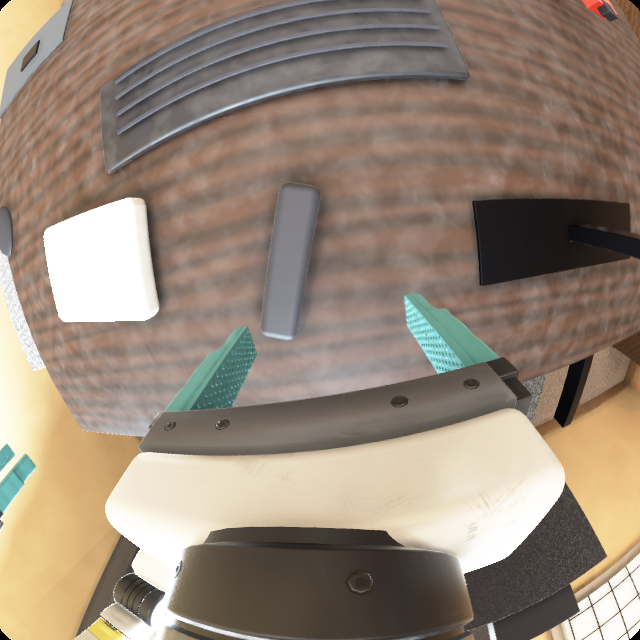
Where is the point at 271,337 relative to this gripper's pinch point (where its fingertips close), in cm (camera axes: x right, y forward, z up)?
(-7.5, 19.3, -2.1)

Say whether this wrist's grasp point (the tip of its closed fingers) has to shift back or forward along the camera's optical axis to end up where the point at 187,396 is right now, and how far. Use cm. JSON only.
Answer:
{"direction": "back", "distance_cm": 7.7}

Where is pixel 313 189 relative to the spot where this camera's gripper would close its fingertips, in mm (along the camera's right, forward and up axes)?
(-13, 94, 152)

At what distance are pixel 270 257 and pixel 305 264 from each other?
4.3 centimetres

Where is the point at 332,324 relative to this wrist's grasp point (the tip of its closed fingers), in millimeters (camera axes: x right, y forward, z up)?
(12, 182, -2)

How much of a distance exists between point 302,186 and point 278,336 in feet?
0.620

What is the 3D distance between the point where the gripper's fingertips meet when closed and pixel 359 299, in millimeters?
177

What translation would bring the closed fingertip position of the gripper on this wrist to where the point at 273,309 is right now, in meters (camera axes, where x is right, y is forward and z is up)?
(-0.063, 0.146, 0.017)

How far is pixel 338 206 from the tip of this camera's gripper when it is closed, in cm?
19.2

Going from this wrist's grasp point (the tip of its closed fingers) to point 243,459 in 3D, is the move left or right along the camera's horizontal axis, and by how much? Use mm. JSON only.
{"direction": "left", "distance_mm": 23}

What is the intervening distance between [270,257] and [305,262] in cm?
4.3

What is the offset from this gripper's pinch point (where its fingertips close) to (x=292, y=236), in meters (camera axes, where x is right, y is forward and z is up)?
(-0.037, 0.112, 0.100)

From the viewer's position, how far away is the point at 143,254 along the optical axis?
31.1 cm

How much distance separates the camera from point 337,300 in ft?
1.165

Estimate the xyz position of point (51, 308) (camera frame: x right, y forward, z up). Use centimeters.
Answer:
(-59.6, 38.1, 2.6)

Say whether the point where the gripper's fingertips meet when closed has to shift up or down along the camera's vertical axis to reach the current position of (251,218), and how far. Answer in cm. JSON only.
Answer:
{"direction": "up", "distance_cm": 13.4}

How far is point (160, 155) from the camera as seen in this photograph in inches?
11.18

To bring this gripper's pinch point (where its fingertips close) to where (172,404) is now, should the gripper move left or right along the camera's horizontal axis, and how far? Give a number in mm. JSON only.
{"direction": "left", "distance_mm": 72}

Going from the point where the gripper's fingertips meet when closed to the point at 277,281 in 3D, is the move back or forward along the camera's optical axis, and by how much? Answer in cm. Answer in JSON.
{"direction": "forward", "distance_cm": 13.2}

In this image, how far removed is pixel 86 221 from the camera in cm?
27.0
